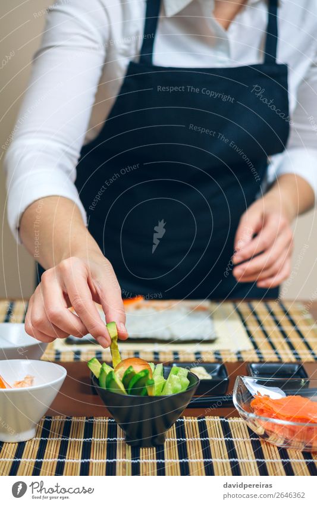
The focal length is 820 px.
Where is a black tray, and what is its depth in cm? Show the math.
Pixel: (207, 383)
Edges: (166, 365), (228, 385)
Span in pixels = √((228 − 166)² + (385 − 365)²) = 65 px
Actual span ≈ 8.4 cm
Distance from the camera = focal length × actual span / span in pixels = 820 × 8.4 / 65 = 106.0 cm
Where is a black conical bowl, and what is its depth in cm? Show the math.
Pixel: (146, 412)
Edges: (113, 416), (185, 407)
Span in pixels = √((185 − 113)² + (416 − 407)²) = 73 px
Actual span ≈ 8.2 cm
Distance from the camera = focal length × actual span / span in pixels = 820 × 8.2 / 73 = 92.1 cm
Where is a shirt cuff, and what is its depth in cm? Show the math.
Pixel: (39, 192)
Edges: (7, 207), (72, 181)
Span in pixels = √((72 − 7)² + (207 − 181)²) = 70 px
Actual span ≈ 10.3 cm
Distance from the camera = focal length × actual span / span in pixels = 820 × 10.3 / 70 = 120.7 cm
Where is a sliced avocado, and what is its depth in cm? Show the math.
Pixel: (113, 343)
Edges: (111, 322), (115, 367)
Span in pixels = √((115 − 111)² + (367 − 322)²) = 45 px
Actual span ≈ 5.5 cm
Distance from the camera = focal length × actual span / span in pixels = 820 × 5.5 / 45 = 100.2 cm
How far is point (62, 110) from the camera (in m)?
1.289
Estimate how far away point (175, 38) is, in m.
1.419
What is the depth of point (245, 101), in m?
1.475
